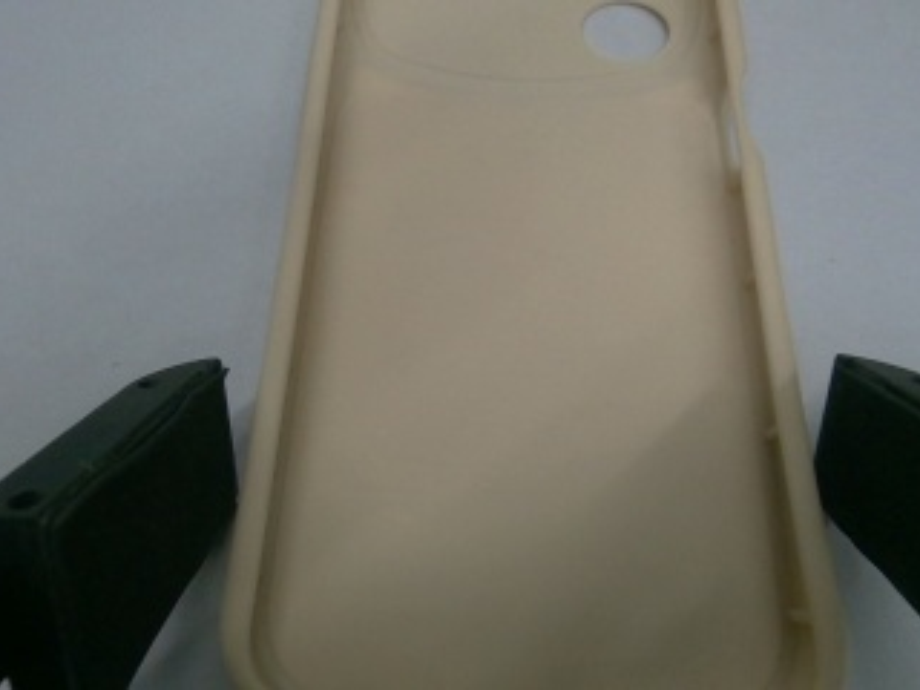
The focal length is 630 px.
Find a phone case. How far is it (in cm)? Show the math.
Position in the image: (524, 357)
Edge pixels: (271, 345), (792, 345)
Size in pixels = 792 − 271 = 521 px
Real size ≈ 8.8 cm
Depth = focal length × real size ÷ size in pixels = 630 × 8.8 ÷ 521 = 10.6 cm
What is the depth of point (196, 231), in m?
0.12
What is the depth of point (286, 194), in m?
0.12
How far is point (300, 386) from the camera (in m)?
0.11
